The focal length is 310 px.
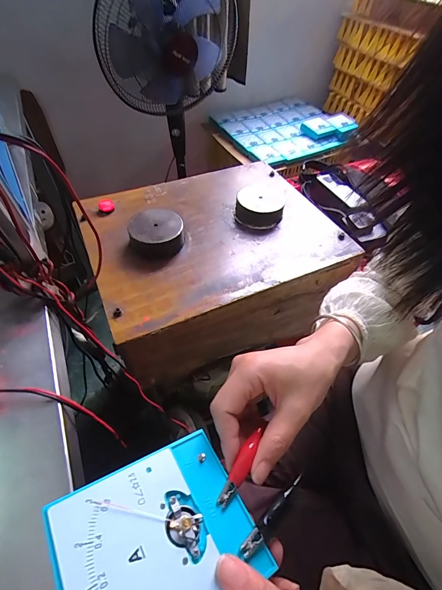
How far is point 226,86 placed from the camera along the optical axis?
118.7 cm

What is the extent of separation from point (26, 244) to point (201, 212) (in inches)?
14.18

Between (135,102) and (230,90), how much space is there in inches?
19.00

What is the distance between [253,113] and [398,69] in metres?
0.571

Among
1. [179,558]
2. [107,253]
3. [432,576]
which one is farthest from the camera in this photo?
[107,253]

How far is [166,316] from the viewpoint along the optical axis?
0.454m

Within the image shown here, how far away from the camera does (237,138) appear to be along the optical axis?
1254 mm

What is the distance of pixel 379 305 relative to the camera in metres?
0.330

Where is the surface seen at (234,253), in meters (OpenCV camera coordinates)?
(0.024, -0.073, 0.540)

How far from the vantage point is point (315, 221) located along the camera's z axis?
2.014 ft

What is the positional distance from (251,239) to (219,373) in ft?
1.195

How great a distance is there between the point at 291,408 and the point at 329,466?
22.0cm

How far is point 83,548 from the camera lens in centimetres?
17.2

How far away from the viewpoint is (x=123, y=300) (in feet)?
1.534

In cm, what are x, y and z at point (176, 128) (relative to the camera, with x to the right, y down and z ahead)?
(-16.0, -59.0, 109.3)

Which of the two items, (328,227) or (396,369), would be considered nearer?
(396,369)

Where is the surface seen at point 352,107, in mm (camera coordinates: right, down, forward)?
(594, -850, 1393)

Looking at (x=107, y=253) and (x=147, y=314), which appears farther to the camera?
(x=107, y=253)

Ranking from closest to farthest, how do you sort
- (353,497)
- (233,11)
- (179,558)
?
(179,558) → (353,497) → (233,11)

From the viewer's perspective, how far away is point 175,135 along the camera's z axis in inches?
44.08

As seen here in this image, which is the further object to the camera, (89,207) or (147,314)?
(89,207)

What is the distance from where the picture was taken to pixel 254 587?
0.172 metres

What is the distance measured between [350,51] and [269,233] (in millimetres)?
1271
